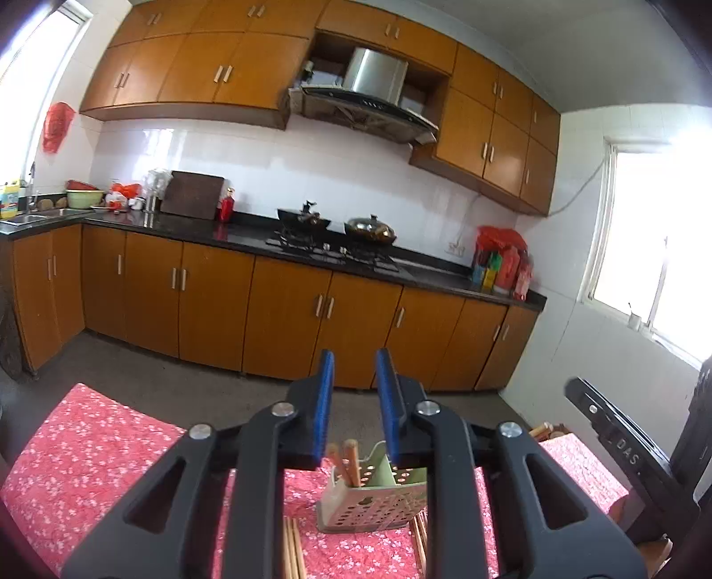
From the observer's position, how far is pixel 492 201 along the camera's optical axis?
2.006 m

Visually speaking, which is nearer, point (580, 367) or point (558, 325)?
point (580, 367)

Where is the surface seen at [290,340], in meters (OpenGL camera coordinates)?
(-0.338, -0.262, -1.395)

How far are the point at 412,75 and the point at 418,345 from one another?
1.824 metres

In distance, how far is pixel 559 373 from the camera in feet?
4.730

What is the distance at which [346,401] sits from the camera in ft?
4.971

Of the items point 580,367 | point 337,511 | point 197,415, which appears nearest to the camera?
point 337,511

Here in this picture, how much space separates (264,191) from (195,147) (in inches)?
25.16

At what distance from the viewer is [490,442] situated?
66 millimetres

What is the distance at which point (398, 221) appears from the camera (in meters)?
1.903

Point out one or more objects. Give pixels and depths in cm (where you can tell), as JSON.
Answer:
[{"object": "red floral tablecloth", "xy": [89, 450]}, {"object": "perforated utensil holder", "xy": [372, 506], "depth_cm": 23.4}]

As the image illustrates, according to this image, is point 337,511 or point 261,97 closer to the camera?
point 337,511

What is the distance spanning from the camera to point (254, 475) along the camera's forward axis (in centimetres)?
5.0

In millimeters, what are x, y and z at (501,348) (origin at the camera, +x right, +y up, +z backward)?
(1038, -412, -1720)

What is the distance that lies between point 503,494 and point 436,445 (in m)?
0.025

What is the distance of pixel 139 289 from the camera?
1.130 metres

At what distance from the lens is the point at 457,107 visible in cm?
136.6

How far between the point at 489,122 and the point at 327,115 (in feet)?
3.573
